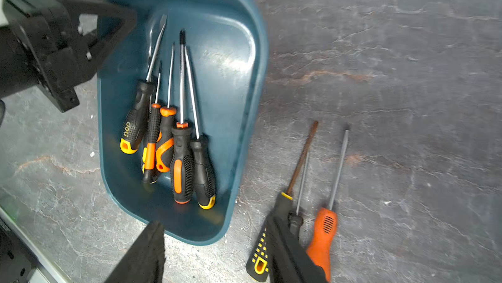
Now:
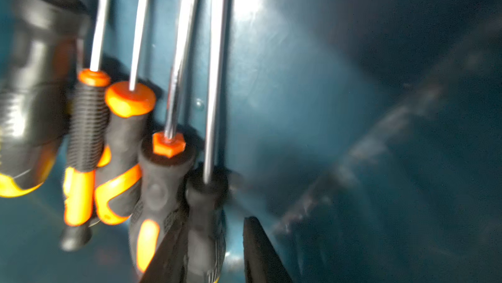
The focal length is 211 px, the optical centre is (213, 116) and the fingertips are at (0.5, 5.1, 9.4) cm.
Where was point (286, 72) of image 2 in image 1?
[216, 90]
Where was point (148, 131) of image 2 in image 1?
[174, 124]
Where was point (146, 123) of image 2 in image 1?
[174, 119]
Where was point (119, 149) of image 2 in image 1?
[164, 130]
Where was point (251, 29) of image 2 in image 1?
[202, 81]
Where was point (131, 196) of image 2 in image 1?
[169, 153]
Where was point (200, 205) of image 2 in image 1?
[197, 148]
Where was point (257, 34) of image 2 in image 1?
[205, 80]
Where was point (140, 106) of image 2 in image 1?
[171, 112]
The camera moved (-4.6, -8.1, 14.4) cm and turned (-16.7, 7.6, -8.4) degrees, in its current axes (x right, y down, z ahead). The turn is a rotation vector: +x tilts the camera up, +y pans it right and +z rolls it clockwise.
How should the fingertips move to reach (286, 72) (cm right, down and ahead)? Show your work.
Match in image 1: (216, 90)
Lens distortion: small
Without the rotation = (216, 90) rotated by (16.7, -7.6, 8.4) degrees = (196, 22)
Shift in x = 196 − 286 = -90 px
Pixels from centre = 196 − 213 = -17 px
Depth = (focal length × move right − pixels from centre × move ahead) ÷ shift = (211 × (-4.6) − (-17) × 14.4) ÷ (-90) = (-970.6 − (-244.8)) ÷ (-90) = -725.8 ÷ (-90) = 8.1 cm
Right of the camera = (x − centre x) × depth ÷ focal length = (286 − 213) × 8.1 ÷ 211 = 2.8 cm
Down from the camera = (y − centre y) × depth ÷ focal length = (72 − 116) × 8.1 ÷ 211 = -1.7 cm
From the fingertips = (right, down, depth) − fingertips = (2.8, -1.7, 8.1) − (0.5, 5.1, 9.4) = (2.3, -6.8, -1.3) cm
If I closed now, would that point be between the fingertips? no
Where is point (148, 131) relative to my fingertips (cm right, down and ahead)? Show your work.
Match in image 1: (174, 124)
Lens distortion: small
Without the rotation = (174, 124) rotated by (16.7, -7.6, 8.4) degrees = (146, 52)
Shift in y = 52 − 131 = -79 px
Pixels from centre = 52 − 116 = -64 px
Depth = (focal length × move down − pixels from centre × move ahead) ÷ shift = (211 × (-8.1) − (-64) × 14.4) ÷ (-79) = (-1709.1 − (-921.6)) ÷ (-79) = -787.5 ÷ (-79) = 10.0 cm
Right of the camera = (x − centre x) × depth ÷ focal length = (148 − 213) × 10.0 ÷ 211 = -3.1 cm
Down from the camera = (y − centre y) × depth ÷ focal length = (131 − 116) × 10.0 ÷ 211 = 0.7 cm
From the fingertips = (right, down, depth) − fingertips = (-3.1, 0.7, 10.0) − (0.5, 5.1, 9.4) = (-3.6, -4.4, 0.6) cm
If I closed now, would that point be between the fingertips? no
